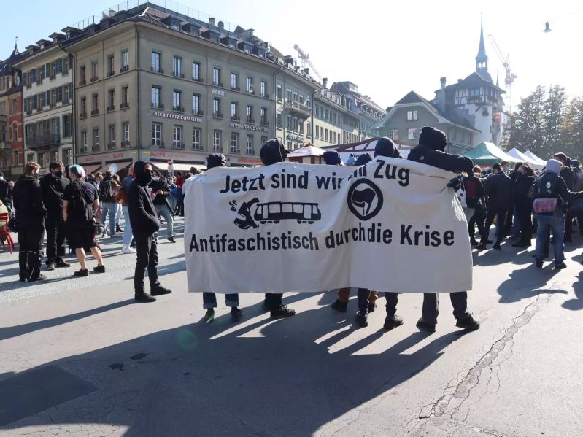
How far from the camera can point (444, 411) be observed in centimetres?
334

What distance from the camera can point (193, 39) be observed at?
141 feet

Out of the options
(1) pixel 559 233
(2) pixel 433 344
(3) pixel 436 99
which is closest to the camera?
(2) pixel 433 344

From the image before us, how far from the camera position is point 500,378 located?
3865 mm

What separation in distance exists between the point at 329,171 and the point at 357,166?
0.95 ft

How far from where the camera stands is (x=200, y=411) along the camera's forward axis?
3383 mm

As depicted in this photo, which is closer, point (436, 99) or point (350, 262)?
point (350, 262)

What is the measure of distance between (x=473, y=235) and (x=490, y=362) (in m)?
8.31

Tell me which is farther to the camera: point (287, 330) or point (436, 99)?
point (436, 99)

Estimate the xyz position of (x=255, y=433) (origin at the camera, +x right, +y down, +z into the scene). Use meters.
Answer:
(-0.22, 1.31, 3.07)

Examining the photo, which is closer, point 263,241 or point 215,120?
point 263,241

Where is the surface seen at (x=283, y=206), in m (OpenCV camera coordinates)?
(-0.08, -0.13, 5.18)

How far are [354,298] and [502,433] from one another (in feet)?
12.5

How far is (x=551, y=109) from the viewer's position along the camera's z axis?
51.7 meters

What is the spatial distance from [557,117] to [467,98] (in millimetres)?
27600

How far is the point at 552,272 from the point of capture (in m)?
8.29

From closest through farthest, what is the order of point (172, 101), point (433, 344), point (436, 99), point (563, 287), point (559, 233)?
point (433, 344), point (563, 287), point (559, 233), point (172, 101), point (436, 99)

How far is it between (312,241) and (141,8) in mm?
45171

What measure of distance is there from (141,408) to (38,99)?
5674 centimetres

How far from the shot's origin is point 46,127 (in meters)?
51.4

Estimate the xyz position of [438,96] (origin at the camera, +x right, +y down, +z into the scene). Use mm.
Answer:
(21641, -17981, 74046)

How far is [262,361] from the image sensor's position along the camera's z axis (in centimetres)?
435

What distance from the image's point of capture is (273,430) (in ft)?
10.2
